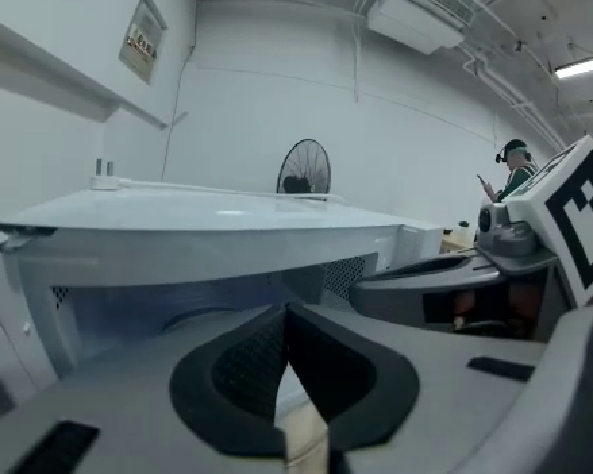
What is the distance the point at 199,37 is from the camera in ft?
4.04

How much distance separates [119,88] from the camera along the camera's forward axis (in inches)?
27.39

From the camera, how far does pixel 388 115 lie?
1.80 m

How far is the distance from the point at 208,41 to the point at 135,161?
137.1 cm

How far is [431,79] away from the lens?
1.75 metres

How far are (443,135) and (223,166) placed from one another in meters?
2.53

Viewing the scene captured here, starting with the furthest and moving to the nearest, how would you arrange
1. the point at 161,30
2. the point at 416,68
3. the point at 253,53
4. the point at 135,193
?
the point at 416,68 > the point at 253,53 > the point at 161,30 > the point at 135,193

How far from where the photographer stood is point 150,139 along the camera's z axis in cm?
124.8

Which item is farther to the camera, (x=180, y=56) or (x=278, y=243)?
(x=180, y=56)

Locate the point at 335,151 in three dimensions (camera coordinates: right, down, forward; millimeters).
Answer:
(384, -799, 1806)

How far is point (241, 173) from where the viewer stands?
1680 millimetres

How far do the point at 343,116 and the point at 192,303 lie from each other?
1.99m

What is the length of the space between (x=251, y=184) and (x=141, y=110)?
1.06 metres

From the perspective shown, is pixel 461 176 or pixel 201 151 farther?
pixel 461 176

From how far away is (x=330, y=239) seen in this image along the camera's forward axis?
170 millimetres

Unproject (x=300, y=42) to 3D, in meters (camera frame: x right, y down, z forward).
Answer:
(0.076, -1.877, 1.434)

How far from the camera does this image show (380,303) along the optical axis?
12.7cm

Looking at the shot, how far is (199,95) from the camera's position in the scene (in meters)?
1.41

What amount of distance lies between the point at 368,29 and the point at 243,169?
2.11 m

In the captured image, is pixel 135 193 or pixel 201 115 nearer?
pixel 135 193

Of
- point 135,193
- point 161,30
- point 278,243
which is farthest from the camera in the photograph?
point 161,30

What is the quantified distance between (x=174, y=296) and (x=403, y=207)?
229.8cm

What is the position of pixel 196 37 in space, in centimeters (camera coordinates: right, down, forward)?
(-94.6, -188.2, 122.6)
